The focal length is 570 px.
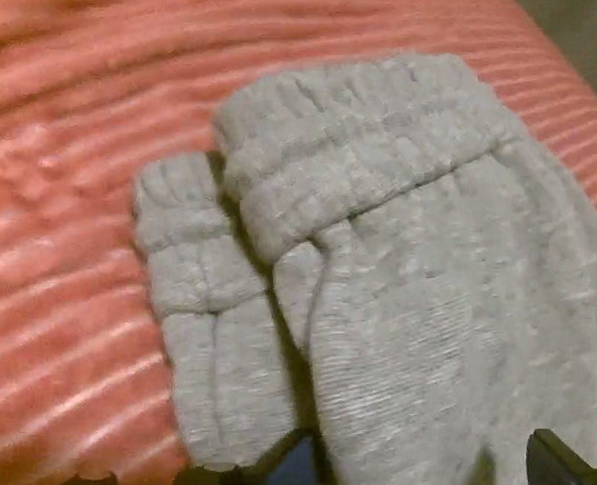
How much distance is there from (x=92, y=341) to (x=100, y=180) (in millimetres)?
60

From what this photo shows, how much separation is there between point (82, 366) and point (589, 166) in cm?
35.8

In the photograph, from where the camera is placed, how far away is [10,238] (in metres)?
0.167

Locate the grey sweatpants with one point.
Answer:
(416, 289)

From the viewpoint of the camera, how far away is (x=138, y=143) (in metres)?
0.207

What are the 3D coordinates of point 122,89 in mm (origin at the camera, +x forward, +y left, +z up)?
(218, 72, 62)

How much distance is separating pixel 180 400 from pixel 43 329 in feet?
0.150

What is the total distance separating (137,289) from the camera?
17.3cm

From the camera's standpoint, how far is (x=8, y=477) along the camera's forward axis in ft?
0.422

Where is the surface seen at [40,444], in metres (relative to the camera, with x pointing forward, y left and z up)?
(0.137, 0.072, -0.051)

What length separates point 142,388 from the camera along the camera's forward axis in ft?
0.509

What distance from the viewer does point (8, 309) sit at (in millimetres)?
153

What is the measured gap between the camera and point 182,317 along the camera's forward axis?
0.165 metres

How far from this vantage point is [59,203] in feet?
0.594

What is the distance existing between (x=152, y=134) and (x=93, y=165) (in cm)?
2.7
